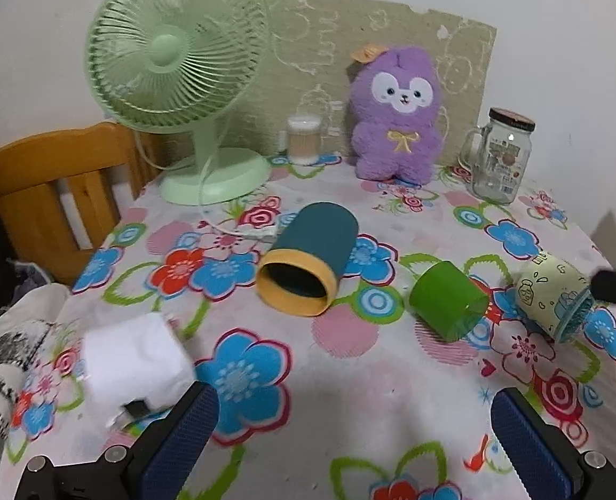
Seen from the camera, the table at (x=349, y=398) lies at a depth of 21.0 cm.
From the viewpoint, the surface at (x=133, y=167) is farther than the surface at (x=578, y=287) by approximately 32.7 cm.
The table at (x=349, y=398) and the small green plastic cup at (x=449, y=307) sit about 9.9 cm from each other.
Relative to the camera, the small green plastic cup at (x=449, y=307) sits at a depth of 22.4 cm.
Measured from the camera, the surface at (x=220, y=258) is 33.9 cm away.
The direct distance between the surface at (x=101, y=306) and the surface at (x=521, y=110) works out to 71.1 cm.
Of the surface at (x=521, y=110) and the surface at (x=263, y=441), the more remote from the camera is the surface at (x=521, y=110).
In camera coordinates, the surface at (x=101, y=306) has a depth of 28.4 cm.
